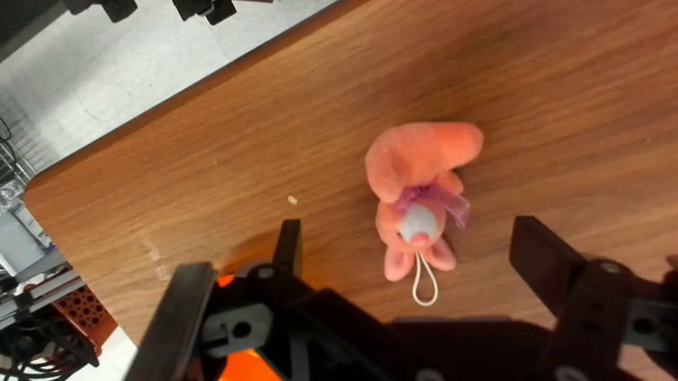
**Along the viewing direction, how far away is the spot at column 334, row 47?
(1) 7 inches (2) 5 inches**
(1) 7 inches

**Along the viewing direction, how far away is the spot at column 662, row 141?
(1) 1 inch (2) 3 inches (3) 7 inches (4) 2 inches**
(3) 7 inches

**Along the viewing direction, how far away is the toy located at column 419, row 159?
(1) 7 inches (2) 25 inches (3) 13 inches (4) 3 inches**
(1) 7 inches

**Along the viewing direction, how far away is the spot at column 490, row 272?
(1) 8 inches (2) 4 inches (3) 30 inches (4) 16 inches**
(1) 8 inches

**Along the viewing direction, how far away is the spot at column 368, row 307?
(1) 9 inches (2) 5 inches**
(1) 9 inches

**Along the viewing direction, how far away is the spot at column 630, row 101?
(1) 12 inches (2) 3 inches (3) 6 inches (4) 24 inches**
(3) 6 inches

